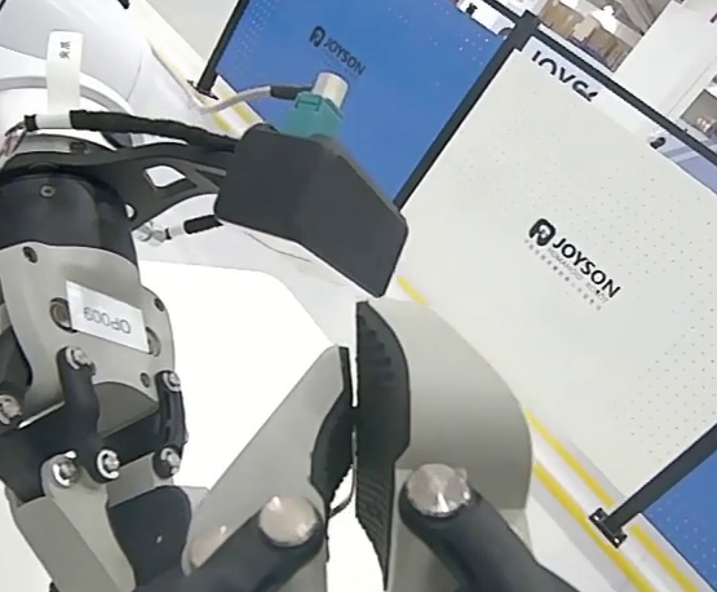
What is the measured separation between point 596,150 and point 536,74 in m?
0.27

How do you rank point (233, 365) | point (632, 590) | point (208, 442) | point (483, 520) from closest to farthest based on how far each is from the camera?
point (483, 520), point (208, 442), point (233, 365), point (632, 590)

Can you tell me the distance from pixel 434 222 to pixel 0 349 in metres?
1.71

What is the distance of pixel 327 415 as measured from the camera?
0.11 meters

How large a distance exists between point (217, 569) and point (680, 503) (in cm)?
188.1

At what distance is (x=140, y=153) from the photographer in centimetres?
22.8

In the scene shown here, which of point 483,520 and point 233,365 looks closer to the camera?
point 483,520

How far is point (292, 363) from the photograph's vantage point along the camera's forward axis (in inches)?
24.92

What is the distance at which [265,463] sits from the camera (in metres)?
0.10

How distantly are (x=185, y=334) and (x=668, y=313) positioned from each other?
4.650 feet

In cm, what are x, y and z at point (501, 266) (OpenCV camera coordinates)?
(41.0, -8.6, 179.0)

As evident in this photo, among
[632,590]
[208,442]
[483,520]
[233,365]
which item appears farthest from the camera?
[632,590]

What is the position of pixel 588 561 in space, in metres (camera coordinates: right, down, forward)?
(0.653, 0.754, 1.751)

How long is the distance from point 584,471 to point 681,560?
1.164 feet

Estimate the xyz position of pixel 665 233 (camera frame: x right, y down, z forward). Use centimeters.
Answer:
(80.2, -16.6, 159.6)

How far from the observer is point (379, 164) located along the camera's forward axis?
1.89 meters

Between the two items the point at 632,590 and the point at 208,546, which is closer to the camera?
the point at 208,546

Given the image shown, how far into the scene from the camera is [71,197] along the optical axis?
226 millimetres

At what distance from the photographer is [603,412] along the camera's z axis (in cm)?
170.9

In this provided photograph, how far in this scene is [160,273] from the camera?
61.8cm

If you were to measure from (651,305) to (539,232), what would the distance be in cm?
35.8

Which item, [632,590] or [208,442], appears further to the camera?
[632,590]

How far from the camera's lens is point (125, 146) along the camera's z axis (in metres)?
0.24
